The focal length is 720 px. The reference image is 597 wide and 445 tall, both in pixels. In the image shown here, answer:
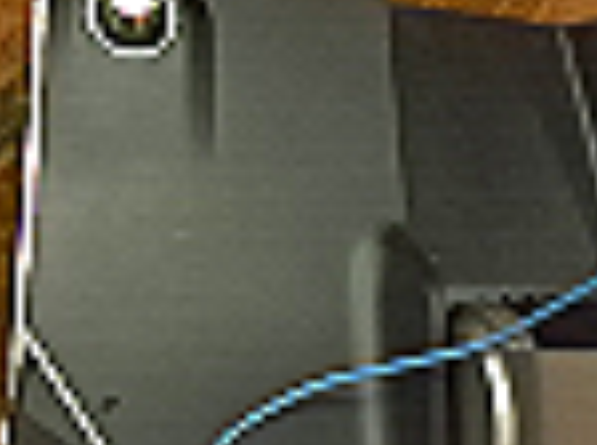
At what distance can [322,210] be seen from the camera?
453 millimetres

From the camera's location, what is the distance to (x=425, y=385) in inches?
15.83

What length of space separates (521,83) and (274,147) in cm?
22.7

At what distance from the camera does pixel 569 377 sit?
12.63 inches

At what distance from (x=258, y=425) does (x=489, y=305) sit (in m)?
0.14

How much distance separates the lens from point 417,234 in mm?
497

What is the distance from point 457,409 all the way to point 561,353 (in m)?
0.08

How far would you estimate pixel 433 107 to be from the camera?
53.3 cm

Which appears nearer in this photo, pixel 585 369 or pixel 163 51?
pixel 585 369

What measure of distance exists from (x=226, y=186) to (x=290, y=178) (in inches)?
1.56

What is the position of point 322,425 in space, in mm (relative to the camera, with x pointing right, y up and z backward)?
(14, -115, -411)

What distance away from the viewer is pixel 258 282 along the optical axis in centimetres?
43.3

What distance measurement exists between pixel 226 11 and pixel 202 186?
0.397 feet

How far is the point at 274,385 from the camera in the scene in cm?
41.7

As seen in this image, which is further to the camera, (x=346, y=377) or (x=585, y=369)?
(x=346, y=377)

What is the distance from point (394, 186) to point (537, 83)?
0.19 metres

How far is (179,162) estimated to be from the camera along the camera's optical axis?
1.460 ft

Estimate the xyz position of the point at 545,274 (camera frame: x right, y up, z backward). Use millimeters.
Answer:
(183, -38, -519)

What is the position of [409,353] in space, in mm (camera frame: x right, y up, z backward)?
(67, -79, -426)

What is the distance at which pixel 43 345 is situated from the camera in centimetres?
40.5
